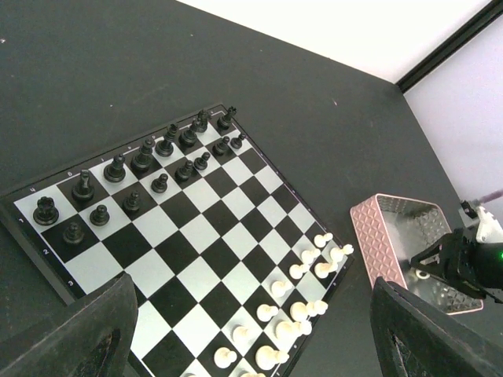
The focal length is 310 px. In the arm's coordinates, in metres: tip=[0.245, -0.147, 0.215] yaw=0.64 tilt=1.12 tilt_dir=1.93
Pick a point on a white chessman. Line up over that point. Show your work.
White chessman: pixel (268, 356)
Going straight down, the gripper lands at: (130, 355)
Gap right in the image ≈ 0.117 m
Gap up in the image ≈ 0.006 m
Image right, in the arm's axes = (cos(yaw), sin(yaw)) = (cos(0.64), sin(0.64)) = (0.802, 0.597)
Image up, in the arm's axes = (-sin(yaw), cos(yaw)) = (-0.597, 0.802)
Move = gap right × image right + gap up × image up = 0.117 × (0.802, 0.597) + 0.006 × (-0.597, 0.802) = (0.090, 0.075) m
Target = tip + move = (0.245, -0.147) + (0.090, 0.075) = (0.335, -0.072) m
Distance to move = √(0.090² + 0.075²) = 0.117 m
Lined up to begin with (within 0.02 m)? 0.117 ≥ 0.02, so no
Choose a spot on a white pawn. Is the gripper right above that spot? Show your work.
White pawn: pixel (224, 357)
Going straight down, the gripper lands at: (130, 355)
Gap right in the image ≈ 0.077 m
Gap up in the image ≈ 0.003 m
Image right, in the arm's axes = (cos(yaw), sin(yaw)) = (cos(0.64), sin(0.64)) = (0.802, 0.597)
Image up, in the arm's axes = (-sin(yaw), cos(yaw)) = (-0.597, 0.802)
Move = gap right × image right + gap up × image up = 0.077 × (0.802, 0.597) + 0.003 × (-0.597, 0.802) = (0.060, 0.048) m
Target = tip + move = (0.245, -0.147) + (0.060, 0.048) = (0.305, -0.099) m
Distance to move = √(0.060² + 0.048²) = 0.077 m
Lined up (within 0.02 m)? 0.077 ≥ 0.02, so no
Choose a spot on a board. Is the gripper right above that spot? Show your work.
Board: pixel (207, 243)
Going straight down, the gripper lands at: (130, 355)
Gap right in the image ≈ 0.051 m
Gap up in the image ≈ 0.104 m
Image right, in the arm's axes = (cos(yaw), sin(yaw)) = (cos(0.64), sin(0.64)) = (0.802, 0.597)
Image up, in the arm's axes = (-sin(yaw), cos(yaw)) = (-0.597, 0.802)
Move = gap right × image right + gap up × image up = 0.051 × (0.802, 0.597) + 0.104 × (-0.597, 0.802) = (-0.021, 0.114) m
Target = tip + move = (0.245, -0.147) + (-0.021, 0.114) = (0.224, -0.033) m
Distance to move = √((-0.021)² + 0.114²) = 0.116 m
Lined up (within 0.02 m)? 0.116 ≥ 0.02, so no
